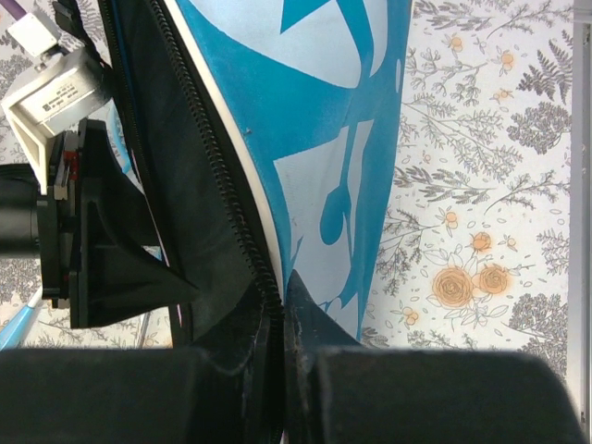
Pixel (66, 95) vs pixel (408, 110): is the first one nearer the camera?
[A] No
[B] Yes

[B]

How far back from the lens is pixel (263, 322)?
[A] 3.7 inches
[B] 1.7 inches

[A]

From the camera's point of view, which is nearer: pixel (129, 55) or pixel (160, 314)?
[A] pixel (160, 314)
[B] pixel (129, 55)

[B]

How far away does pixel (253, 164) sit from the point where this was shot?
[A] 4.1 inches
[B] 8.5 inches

[A]

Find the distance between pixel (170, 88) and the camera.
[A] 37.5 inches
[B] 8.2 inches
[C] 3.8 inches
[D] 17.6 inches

[B]

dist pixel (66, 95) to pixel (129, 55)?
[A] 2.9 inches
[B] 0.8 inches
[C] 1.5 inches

[C]

